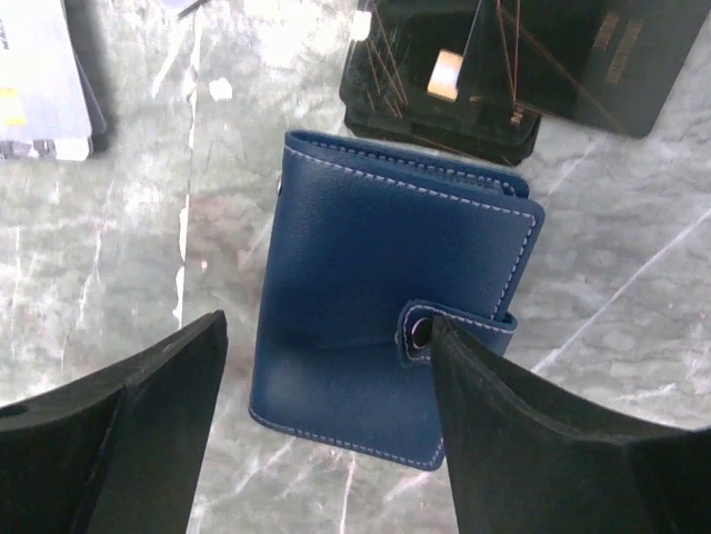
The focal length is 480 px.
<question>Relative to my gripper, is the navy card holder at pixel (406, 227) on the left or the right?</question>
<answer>Right</answer>
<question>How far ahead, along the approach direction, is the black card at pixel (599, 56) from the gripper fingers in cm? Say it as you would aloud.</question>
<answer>Four centimetres</answer>
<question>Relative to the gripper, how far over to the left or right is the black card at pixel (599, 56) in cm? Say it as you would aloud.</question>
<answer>Seven centimetres to the right</answer>
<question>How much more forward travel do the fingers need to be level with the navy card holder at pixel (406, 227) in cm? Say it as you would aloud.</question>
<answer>One centimetre</answer>
